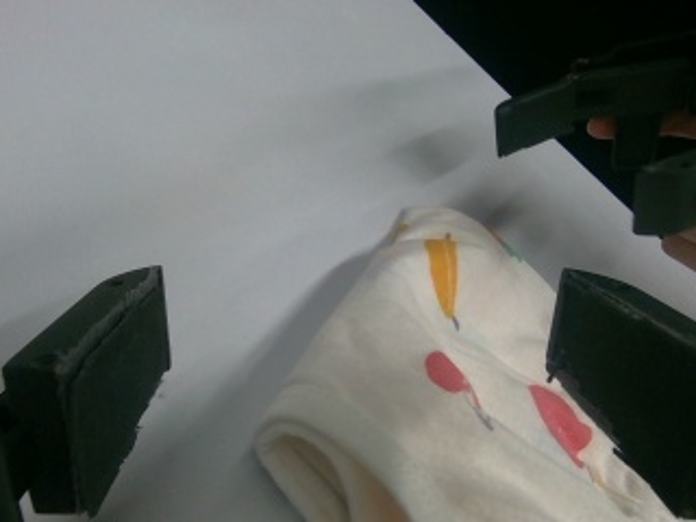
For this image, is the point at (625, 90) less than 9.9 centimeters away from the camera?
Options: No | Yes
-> No
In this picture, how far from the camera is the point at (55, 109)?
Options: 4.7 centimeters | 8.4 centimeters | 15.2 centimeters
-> 15.2 centimeters
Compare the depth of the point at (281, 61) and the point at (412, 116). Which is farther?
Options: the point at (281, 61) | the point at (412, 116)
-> the point at (412, 116)
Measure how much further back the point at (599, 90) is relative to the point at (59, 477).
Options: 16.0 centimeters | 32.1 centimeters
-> 16.0 centimeters
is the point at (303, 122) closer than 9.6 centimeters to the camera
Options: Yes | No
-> No
